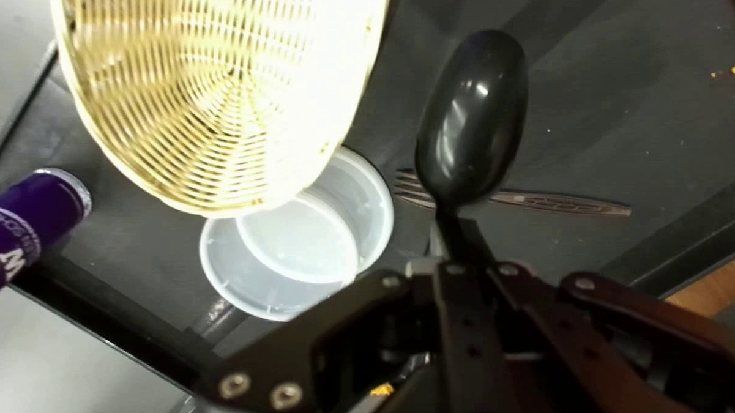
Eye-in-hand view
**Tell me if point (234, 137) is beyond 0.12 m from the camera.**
Yep.

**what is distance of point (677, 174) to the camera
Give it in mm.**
About 307 mm from the camera.

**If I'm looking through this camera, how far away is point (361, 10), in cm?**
Close to 24.4 cm.

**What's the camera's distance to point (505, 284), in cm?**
11.9 cm from the camera.

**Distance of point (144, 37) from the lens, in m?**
It's 0.271 m away.

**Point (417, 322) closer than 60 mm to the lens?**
Nope.

